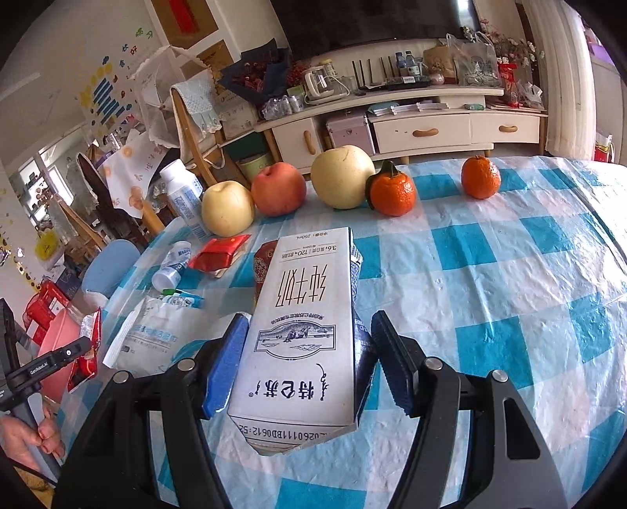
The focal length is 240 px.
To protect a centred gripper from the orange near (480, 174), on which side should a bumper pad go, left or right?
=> right
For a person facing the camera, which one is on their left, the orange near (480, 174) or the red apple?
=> the orange
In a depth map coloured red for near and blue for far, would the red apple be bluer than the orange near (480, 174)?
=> yes
